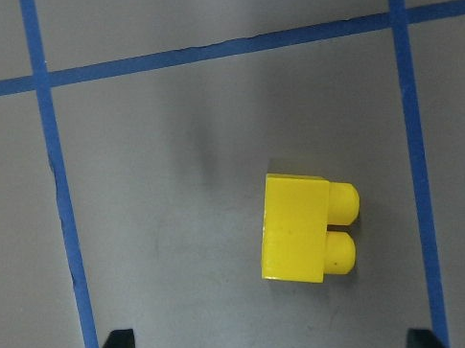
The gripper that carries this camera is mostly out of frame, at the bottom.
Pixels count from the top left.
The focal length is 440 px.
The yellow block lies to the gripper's right.
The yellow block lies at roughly 265 mm from the camera.
